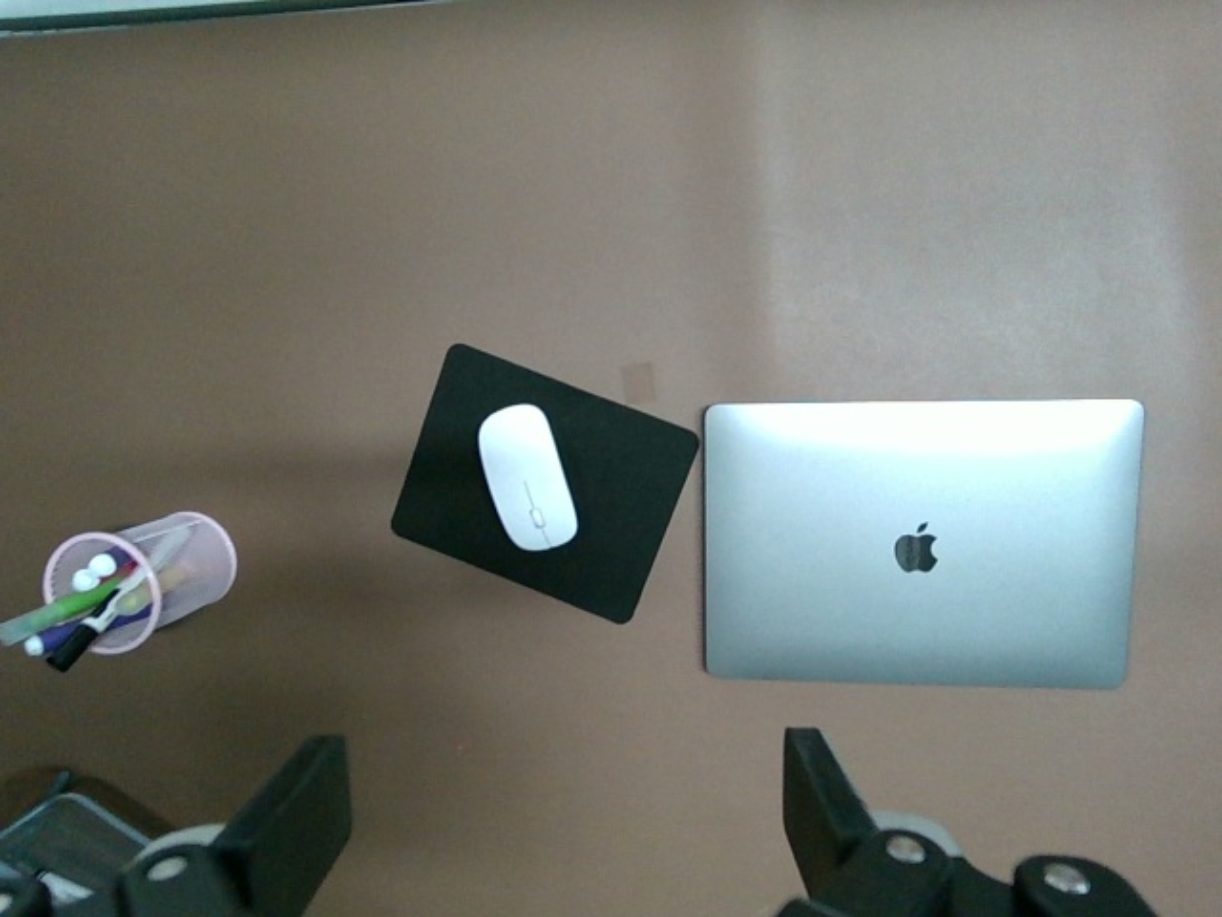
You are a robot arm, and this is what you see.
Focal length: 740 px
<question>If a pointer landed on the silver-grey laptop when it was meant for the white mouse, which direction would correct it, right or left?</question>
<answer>left</answer>
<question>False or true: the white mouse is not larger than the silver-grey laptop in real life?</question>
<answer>true</answer>
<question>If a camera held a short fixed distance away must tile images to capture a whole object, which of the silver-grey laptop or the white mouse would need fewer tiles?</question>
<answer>the white mouse</answer>
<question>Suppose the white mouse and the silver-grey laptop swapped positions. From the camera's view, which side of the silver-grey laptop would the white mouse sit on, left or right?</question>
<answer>right</answer>
